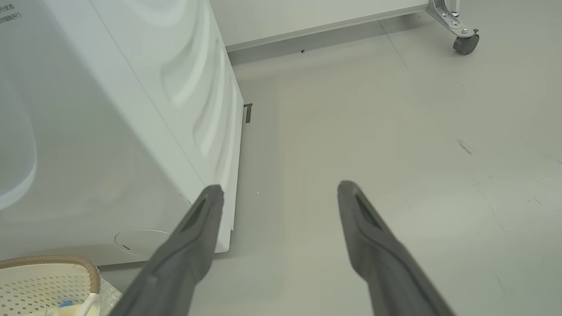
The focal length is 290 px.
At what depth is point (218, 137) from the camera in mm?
521

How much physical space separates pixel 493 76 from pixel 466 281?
1.763 feet

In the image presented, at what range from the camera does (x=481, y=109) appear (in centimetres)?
62.9

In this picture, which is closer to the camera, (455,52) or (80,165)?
(80,165)

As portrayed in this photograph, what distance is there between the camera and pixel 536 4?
0.857 m

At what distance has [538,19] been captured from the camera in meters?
0.805

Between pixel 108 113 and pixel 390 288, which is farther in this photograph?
pixel 108 113

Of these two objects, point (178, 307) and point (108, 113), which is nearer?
point (178, 307)

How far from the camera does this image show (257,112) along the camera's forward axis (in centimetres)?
77.7

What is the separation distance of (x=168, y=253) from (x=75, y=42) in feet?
0.733

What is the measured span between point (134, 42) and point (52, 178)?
0.604ft

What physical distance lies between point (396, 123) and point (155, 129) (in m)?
0.523

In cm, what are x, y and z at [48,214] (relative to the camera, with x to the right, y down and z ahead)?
(-31.4, 7.6, 38.3)

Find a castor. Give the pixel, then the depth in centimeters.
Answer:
(465,43), 75.2 centimeters

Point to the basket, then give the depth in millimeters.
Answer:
[22,262], 422 millimeters

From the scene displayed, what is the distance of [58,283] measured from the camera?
45.7 centimetres

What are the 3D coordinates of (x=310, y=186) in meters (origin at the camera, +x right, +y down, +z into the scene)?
(0.058, 0.058, 0.579)

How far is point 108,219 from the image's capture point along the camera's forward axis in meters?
0.397

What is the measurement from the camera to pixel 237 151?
63.9 centimetres
